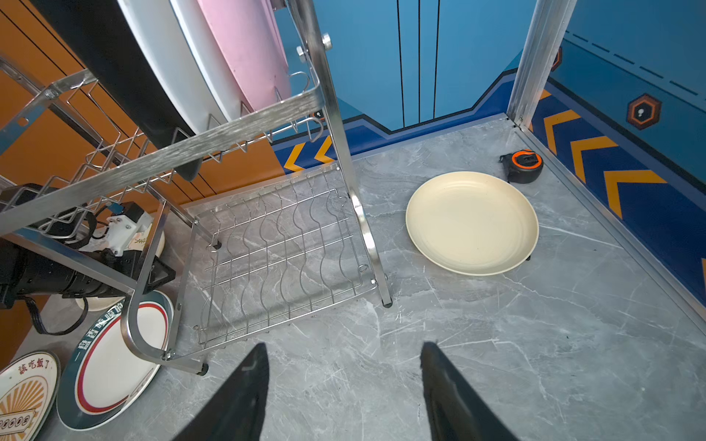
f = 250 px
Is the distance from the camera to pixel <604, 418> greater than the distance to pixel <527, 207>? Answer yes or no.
no

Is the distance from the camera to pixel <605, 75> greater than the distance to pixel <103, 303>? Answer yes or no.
no

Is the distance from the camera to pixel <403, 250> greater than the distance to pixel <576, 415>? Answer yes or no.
yes

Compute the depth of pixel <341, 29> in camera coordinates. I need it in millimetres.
I'd say 446 mm.

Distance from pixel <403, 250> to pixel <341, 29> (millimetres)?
It's about 386 mm.

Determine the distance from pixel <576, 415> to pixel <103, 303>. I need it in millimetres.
784 mm

